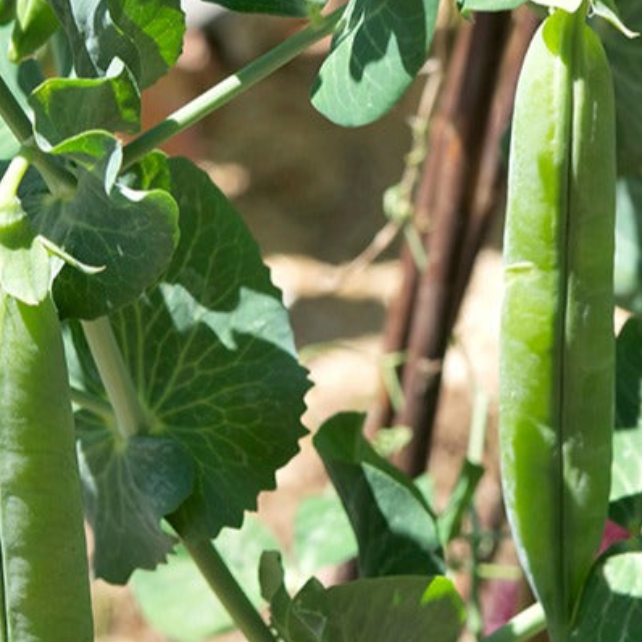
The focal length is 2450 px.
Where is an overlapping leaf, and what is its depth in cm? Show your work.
Pixel: (207, 363)
Edge pixels: (207, 179), (207, 534)
Apparent size = 534 - 179 = 355 px
Real size ≈ 5.3 cm
Distance from the camera = focal length · real size / apparent size = 2450 · 5.3 / 355 = 36.6 cm
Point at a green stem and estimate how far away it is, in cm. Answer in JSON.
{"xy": [199, 544], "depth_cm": 36.1}
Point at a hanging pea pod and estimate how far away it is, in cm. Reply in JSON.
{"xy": [31, 529], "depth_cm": 30.9}
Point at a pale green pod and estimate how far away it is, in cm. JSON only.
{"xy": [558, 316], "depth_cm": 31.8}
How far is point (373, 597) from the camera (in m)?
0.353
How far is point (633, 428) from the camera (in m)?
0.389
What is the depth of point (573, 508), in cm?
33.4
